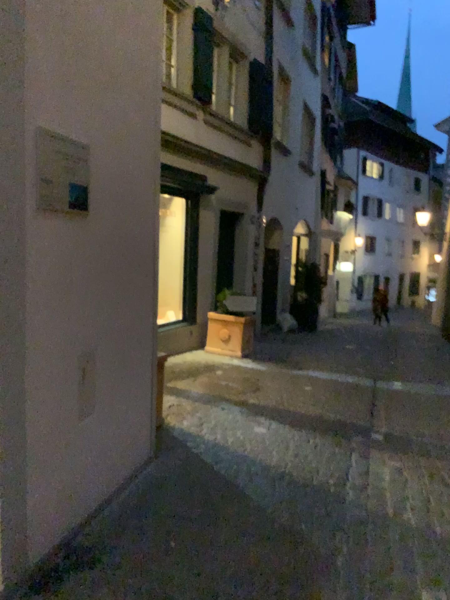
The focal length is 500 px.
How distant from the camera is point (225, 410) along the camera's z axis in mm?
4156

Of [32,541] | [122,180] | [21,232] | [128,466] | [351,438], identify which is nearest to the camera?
[21,232]

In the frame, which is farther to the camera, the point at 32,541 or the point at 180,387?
the point at 180,387

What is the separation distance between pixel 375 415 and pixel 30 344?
3.28 m

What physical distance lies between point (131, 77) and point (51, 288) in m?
1.23

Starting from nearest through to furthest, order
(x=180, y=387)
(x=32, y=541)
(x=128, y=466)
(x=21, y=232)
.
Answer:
(x=21, y=232) → (x=32, y=541) → (x=128, y=466) → (x=180, y=387)

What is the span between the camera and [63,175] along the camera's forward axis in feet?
6.50

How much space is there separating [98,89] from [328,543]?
7.59ft

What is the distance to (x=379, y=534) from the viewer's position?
7.99 ft

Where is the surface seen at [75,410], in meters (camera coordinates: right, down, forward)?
(-0.65, 0.51, 2.19)

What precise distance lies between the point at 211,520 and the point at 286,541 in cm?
37

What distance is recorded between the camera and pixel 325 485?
293cm

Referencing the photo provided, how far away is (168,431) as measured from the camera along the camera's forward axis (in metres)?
3.60

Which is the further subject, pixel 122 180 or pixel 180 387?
pixel 180 387

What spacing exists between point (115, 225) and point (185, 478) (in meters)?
1.48

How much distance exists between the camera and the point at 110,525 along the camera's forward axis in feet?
7.60

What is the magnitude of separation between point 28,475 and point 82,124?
1420 mm

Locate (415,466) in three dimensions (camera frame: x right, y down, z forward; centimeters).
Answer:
(124, 113, 328)

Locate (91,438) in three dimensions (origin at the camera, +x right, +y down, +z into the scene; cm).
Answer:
(-62, 68, 236)

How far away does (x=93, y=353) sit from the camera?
234 cm

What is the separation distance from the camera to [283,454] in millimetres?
3334

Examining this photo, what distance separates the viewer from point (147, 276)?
2.73m
